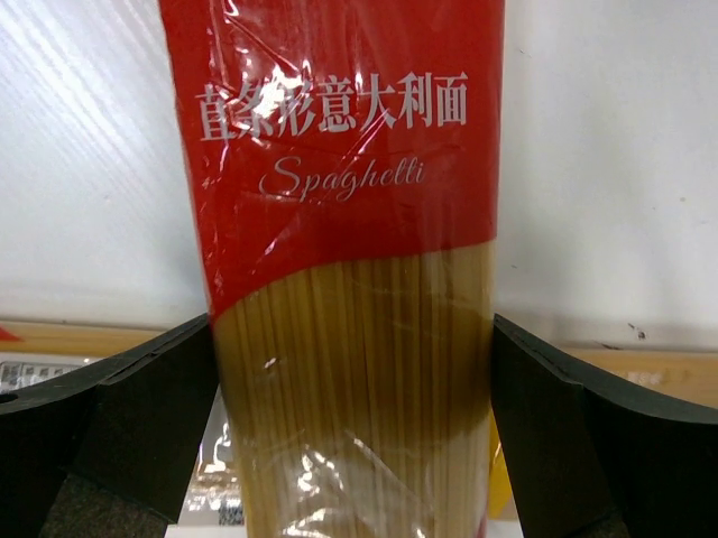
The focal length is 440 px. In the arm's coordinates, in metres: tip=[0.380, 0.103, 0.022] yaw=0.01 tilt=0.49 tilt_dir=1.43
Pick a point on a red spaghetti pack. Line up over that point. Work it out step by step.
Red spaghetti pack: at (353, 224)
Going straight down, the gripper lands at: (351, 322)
Offset right in the picture ≈ 0.000 m
Offset up in the picture ≈ 0.043 m
Picture right, in the arm's axes = (cos(yaw), sin(yaw)) = (cos(0.01), sin(0.01)) = (1.000, 0.010)
Picture up, in the arm's axes = (-sin(yaw), cos(yaw)) = (-0.010, 1.000)
Move = offset right · picture right + offset up · picture up = 0.000 · (1.000, 0.010) + 0.043 · (-0.010, 1.000) = (0.000, 0.043) m
Target = tip + move = (0.380, 0.103) + (0.000, 0.043) = (0.380, 0.146) m
Distance to move = √(0.000² + 0.043²) = 0.043 m
Lined up before moving (within 0.02 m)? 0.043 ≥ 0.02, so no
